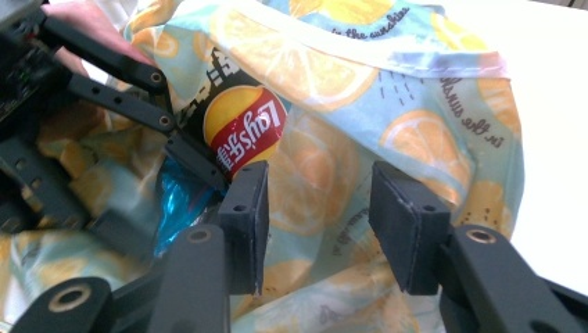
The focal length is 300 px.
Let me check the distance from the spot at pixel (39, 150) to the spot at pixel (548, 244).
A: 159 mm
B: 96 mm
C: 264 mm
C
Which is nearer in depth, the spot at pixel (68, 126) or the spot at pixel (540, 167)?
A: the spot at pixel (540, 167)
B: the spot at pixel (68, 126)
B
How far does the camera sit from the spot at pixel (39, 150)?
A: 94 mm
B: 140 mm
B
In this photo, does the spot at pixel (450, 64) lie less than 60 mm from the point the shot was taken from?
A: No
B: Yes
A
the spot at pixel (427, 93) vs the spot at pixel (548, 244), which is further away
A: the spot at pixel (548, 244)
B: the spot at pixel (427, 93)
A
